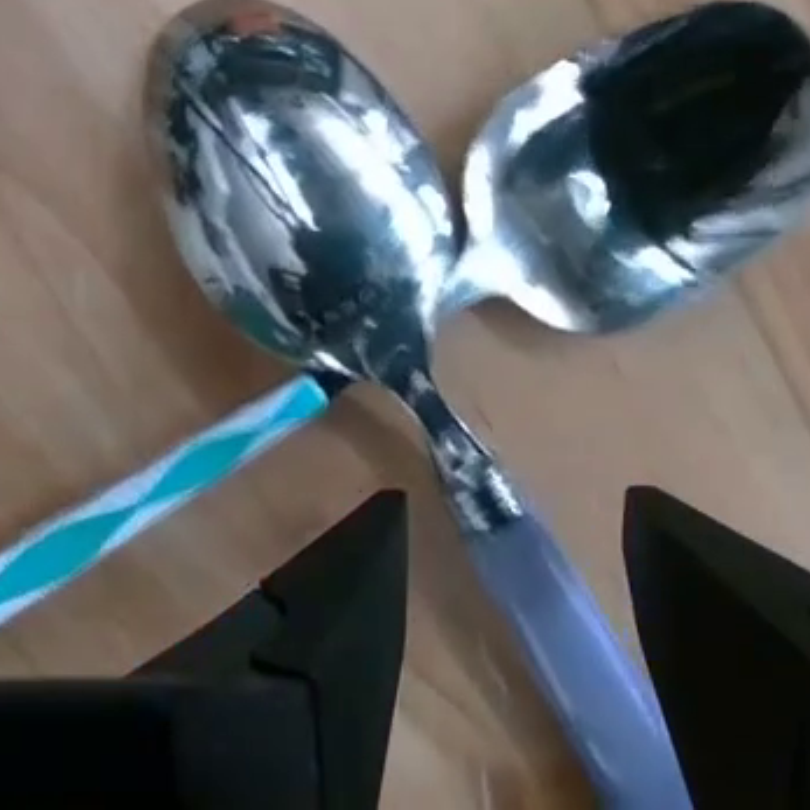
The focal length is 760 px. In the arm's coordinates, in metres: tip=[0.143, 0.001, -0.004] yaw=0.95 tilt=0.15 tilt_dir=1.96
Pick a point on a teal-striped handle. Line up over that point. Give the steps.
Teal-striped handle: pixel (40, 552)
Going straight down, the gripper lands at: (518, 509)
Gap right in the image ≈ -0.069 m
Gap up in the image ≈ -0.004 m
Image right, in the arm's axes = (cos(yaw), sin(yaw)) = (cos(0.95), sin(0.95)) = (0.582, 0.813)
Image up, in the arm's axes = (-sin(yaw), cos(yaw)) = (-0.813, 0.582)
Move = gap right · image right + gap up · image up = -0.069 · (0.582, 0.813) + (-0.004) · (-0.813, 0.582) = (-0.037, -0.058) m
Target = tip + move = (0.143, 0.001) + (-0.037, -0.058) = (0.106, -0.057) m
Length of the move = √((-0.037)² + (-0.058)²) = 0.069 m
Already lined up (within 0.02 m)? 0.069 ≥ 0.02, so no
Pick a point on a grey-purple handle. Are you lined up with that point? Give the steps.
Grey-purple handle: pixel (542, 601)
Going straight down, the gripper lands at: (518, 509)
Gap right in the image ≈ 0.004 m
Gap up in the image ≈ -0.016 m
Image right, in the arm's axes = (cos(yaw), sin(yaw)) = (cos(0.95), sin(0.95)) = (0.582, 0.813)
Image up, in the arm's axes = (-sin(yaw), cos(yaw)) = (-0.813, 0.582)
Move = gap right · image right + gap up · image up = 0.004 · (0.582, 0.813) + (-0.016) · (-0.813, 0.582) = (0.015, -0.006) m
Target = tip + move = (0.143, 0.001) + (0.015, -0.006) = (0.158, -0.005) m
Length of the move = √(0.015² + (-0.006)²) = 0.016 m
Lined up (within 0.02 m)? 0.016 < 0.02, so yes
